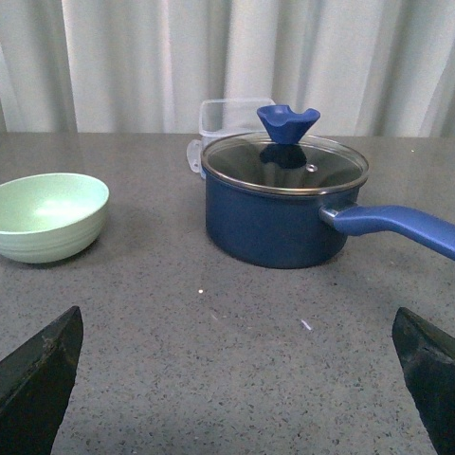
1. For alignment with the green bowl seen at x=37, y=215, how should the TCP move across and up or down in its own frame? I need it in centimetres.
Left by 19.8 centimetres / down by 13.3 centimetres
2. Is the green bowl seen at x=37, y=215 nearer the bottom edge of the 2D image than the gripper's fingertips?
No
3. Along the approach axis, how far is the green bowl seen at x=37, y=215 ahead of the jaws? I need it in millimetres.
About 313 millimetres
